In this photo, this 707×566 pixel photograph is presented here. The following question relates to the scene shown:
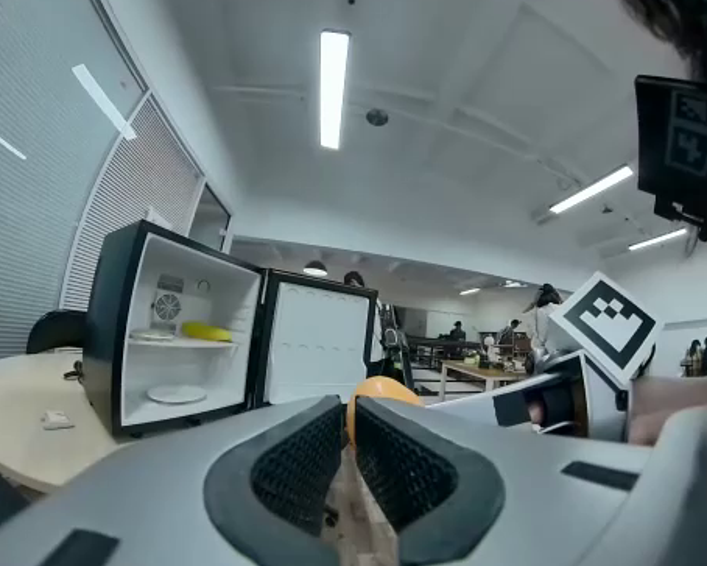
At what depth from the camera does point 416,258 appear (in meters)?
3.231

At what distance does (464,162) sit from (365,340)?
2.903 meters

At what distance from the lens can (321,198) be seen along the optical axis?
120.05 inches

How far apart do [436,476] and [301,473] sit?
5.1 cm

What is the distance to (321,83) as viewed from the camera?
1473mm

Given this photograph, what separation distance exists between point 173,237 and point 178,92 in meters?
1.961

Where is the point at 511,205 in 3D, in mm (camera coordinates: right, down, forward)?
(2625, -1275, 3382)

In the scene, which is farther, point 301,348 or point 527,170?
point 527,170

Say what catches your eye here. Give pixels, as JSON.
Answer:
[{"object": "small black fridge", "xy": [165, 328]}, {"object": "orange", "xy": [385, 387]}]

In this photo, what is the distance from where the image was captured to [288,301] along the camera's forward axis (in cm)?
74.0

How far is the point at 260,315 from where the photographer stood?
0.702m

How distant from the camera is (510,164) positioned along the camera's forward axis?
8.341 feet

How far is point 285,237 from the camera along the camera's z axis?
2997 mm

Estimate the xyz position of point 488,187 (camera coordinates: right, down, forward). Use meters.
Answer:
(2.013, -1.404, 3.093)

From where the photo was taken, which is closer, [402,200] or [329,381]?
[329,381]

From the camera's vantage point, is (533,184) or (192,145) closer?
(192,145)

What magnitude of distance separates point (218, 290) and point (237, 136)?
2.591m

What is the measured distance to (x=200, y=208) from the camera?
7.577ft
